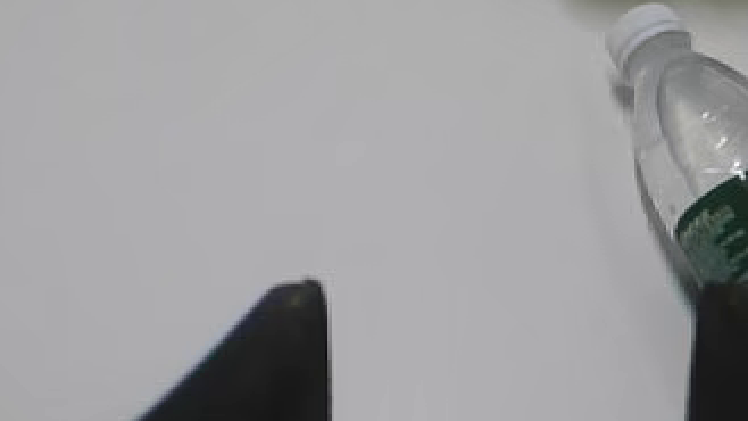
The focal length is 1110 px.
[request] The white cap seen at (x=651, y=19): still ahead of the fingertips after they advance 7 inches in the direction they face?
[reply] yes
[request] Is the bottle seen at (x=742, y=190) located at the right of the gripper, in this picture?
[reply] yes
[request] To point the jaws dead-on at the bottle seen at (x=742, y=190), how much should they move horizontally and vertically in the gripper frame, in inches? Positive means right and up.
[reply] [3.3, -4.0]
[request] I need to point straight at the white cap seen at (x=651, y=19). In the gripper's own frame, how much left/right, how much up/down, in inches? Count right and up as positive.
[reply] [2.5, -2.8]
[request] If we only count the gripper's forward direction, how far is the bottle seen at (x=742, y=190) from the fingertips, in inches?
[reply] 9.3
